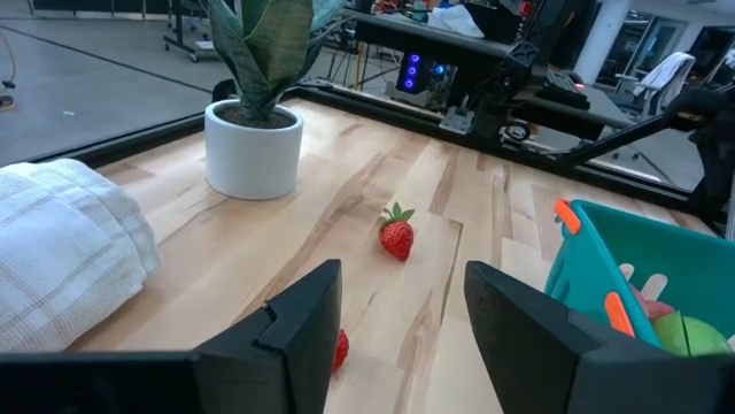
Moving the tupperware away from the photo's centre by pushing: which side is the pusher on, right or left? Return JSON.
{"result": "left"}
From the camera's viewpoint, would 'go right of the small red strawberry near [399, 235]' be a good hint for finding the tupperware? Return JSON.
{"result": "yes"}
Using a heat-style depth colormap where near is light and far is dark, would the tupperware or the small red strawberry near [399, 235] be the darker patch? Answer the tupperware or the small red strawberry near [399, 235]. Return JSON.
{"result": "the small red strawberry"}
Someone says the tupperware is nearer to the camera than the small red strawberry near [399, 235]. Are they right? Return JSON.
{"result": "yes"}
